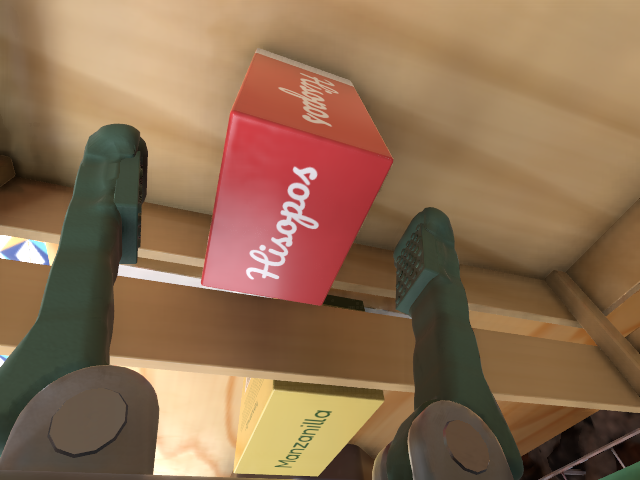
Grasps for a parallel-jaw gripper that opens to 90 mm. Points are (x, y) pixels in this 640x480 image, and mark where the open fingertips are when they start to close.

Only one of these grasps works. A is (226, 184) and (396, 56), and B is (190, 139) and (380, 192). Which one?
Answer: B

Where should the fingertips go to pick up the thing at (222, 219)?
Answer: [[175, 141], [388, 199]]

